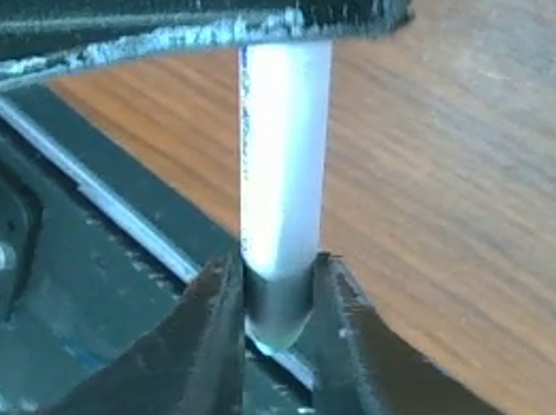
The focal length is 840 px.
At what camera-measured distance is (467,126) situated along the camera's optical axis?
0.24m

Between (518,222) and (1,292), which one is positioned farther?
(1,292)

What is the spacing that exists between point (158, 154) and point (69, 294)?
8.9 centimetres

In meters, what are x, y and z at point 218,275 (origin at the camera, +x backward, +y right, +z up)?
(-0.135, -0.010, -0.011)

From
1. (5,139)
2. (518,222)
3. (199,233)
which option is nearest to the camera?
(518,222)

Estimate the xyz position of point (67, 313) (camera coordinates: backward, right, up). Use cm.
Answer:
(-37.2, -9.3, -4.7)

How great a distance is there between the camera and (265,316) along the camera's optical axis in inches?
5.62

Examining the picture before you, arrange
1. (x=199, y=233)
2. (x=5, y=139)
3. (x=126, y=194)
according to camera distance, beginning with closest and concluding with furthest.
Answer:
1. (x=199, y=233)
2. (x=126, y=194)
3. (x=5, y=139)

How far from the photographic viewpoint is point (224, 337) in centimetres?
10.8

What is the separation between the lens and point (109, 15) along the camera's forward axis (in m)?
0.10

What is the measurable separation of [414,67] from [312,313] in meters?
0.12

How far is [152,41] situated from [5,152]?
0.30 metres

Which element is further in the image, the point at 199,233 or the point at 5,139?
the point at 5,139

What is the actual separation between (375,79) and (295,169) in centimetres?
13.1

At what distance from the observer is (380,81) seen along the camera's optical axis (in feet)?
0.82

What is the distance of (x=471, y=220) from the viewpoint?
241 mm

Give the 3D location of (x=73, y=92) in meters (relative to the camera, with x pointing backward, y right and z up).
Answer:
(-0.345, -0.085, 0.048)

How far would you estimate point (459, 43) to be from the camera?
0.762 ft

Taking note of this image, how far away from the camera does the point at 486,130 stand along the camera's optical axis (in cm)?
23.3

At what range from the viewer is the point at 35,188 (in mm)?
370

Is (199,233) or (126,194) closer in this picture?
(199,233)

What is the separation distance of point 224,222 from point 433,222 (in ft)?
0.28
